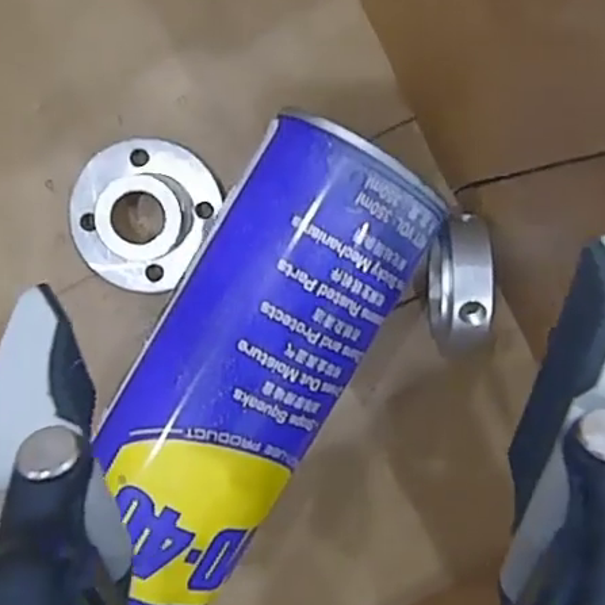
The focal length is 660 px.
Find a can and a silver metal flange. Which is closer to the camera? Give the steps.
Can: pixel (325, 228), depth ≈ 18.6 cm
Silver metal flange: pixel (145, 198), depth ≈ 23.9 cm
Depths: 18.6 < 23.9
Closer to the camera: can
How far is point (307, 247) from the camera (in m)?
0.186
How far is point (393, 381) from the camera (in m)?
0.257
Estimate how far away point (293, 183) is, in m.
0.188
